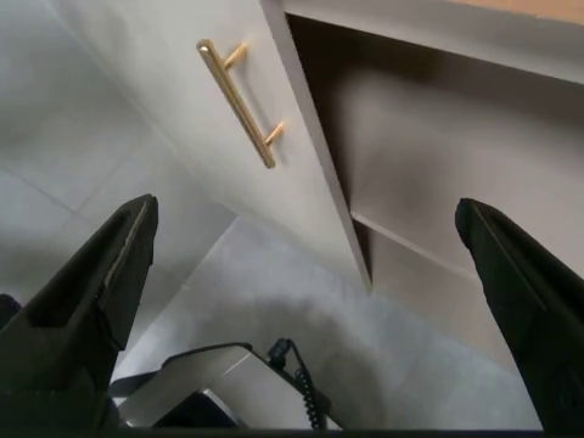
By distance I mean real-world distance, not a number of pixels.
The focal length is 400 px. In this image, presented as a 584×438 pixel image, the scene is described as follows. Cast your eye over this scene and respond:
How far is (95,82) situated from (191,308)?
1.990 ft

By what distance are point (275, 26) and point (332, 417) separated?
753 mm

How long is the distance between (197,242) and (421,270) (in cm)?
50.7

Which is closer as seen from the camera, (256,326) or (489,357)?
(489,357)

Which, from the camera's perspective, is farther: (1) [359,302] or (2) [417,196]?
(1) [359,302]

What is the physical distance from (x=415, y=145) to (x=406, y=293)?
300mm

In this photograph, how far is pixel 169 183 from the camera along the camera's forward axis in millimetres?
793

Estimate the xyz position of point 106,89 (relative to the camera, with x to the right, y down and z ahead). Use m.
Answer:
(-0.288, -0.201, 0.609)

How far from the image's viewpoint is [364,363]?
0.806 meters

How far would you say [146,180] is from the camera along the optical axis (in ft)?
2.469

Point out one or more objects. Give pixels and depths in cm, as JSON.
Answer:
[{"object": "cabinet shelf", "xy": [414, 201], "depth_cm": 53.0}]

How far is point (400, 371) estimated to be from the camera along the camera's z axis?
77.2 centimetres

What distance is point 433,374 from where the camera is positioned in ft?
2.461

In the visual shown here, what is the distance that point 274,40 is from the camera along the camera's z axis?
9.77 inches

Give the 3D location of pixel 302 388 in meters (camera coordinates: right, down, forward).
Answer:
(0.019, 0.304, 0.713)

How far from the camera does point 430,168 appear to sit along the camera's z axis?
543 mm

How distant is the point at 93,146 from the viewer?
64.2 centimetres

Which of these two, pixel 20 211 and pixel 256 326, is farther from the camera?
pixel 256 326
